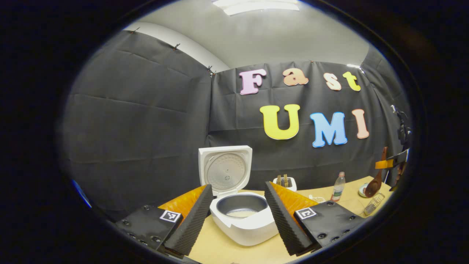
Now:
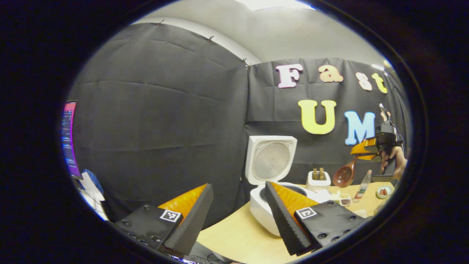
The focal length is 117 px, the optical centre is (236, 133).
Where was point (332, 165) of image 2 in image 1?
[299, 169]
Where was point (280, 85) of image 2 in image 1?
[242, 92]
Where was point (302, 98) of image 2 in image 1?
[264, 104]
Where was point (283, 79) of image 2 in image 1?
[246, 85]
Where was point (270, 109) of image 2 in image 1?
[231, 118]
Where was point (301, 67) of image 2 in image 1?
[265, 72]
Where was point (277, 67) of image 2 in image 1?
[240, 74]
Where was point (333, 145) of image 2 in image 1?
[299, 149]
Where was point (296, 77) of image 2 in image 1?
[259, 82]
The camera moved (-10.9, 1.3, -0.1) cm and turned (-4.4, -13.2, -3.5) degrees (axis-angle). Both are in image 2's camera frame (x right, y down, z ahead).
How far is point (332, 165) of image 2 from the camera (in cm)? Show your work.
Match in image 1: (299, 169)
Lens distortion: too large to triangulate
Depth by eye ≈ 70.0 cm
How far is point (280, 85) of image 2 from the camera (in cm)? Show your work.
Match in image 1: (242, 92)
Lens distortion: too large to triangulate
Depth by eye ≈ 106.3 cm
